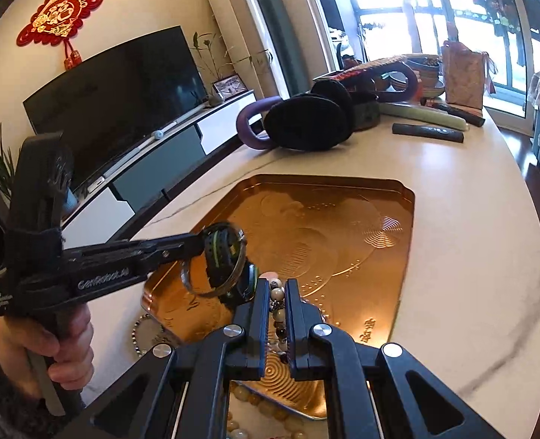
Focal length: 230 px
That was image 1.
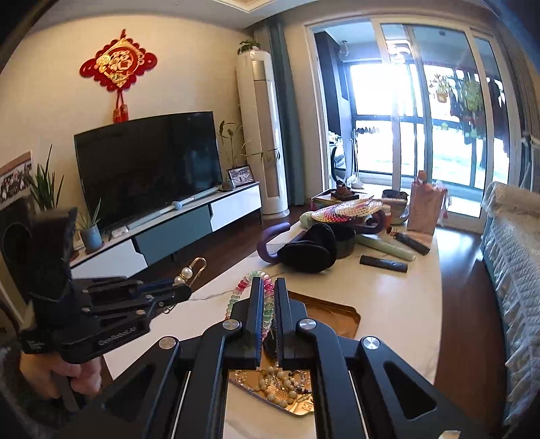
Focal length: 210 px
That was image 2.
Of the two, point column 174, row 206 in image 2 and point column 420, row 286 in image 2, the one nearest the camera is point column 420, row 286 in image 2.
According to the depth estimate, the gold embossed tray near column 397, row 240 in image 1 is 20.1cm from the camera.
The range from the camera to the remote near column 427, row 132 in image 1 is 33.5cm.
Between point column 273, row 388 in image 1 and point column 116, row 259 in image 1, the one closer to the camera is point column 116, row 259 in image 1.
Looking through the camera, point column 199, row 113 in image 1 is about 135.3cm away.
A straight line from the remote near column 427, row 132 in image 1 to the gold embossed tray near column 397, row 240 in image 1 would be 28.5cm long.
